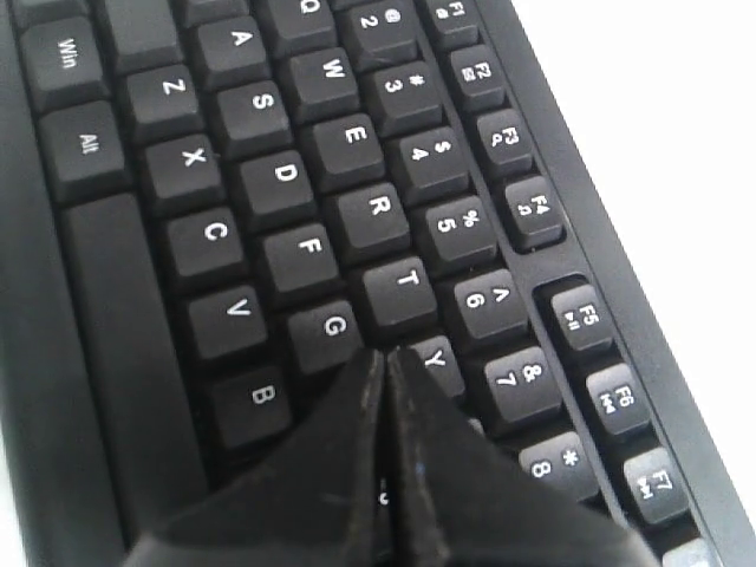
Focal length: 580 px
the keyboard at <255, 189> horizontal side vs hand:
Left
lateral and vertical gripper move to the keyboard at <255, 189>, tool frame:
29 mm to the left and 42 mm up
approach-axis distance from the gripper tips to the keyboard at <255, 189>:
31 mm
